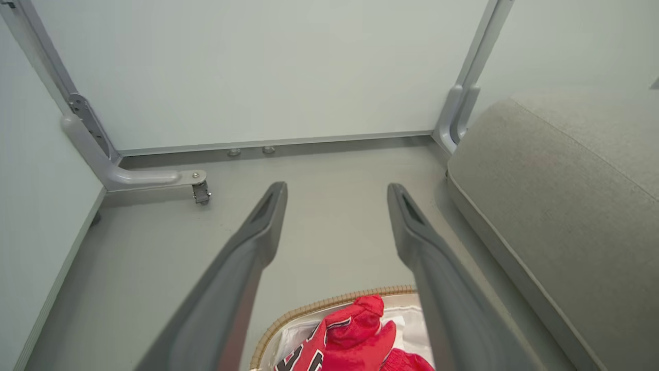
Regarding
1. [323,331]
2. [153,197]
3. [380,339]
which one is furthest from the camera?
[153,197]

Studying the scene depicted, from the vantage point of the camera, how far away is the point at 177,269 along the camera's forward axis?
1.675 feet

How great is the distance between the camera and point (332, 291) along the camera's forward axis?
507 mm

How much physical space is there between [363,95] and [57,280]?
740mm

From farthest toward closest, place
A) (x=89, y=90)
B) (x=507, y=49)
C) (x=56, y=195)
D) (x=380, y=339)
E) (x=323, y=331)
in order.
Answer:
(x=507, y=49)
(x=89, y=90)
(x=56, y=195)
(x=380, y=339)
(x=323, y=331)

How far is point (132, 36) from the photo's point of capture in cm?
47.8

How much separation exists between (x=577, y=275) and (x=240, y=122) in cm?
74.3

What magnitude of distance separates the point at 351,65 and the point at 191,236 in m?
0.56

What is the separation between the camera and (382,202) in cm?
68.7

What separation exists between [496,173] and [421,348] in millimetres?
347

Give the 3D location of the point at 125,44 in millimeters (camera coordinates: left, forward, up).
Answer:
(409, 485, 266)

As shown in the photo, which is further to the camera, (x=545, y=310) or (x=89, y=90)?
(x=89, y=90)

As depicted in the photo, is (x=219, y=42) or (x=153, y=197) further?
(x=153, y=197)

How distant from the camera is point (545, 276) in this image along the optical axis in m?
0.41

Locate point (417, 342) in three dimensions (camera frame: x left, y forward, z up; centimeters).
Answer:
(-13.6, 38.1, -25.7)

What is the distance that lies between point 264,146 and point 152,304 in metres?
0.49

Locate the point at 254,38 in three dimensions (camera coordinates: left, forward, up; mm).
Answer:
(162, 539, 299)

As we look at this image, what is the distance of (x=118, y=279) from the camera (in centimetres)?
48.4

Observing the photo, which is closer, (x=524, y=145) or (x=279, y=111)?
(x=524, y=145)

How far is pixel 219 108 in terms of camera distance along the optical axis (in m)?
0.62

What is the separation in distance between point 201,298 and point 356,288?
1.653 feet

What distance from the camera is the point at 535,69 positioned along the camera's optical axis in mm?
778

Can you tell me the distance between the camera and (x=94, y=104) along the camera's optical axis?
21.30 inches
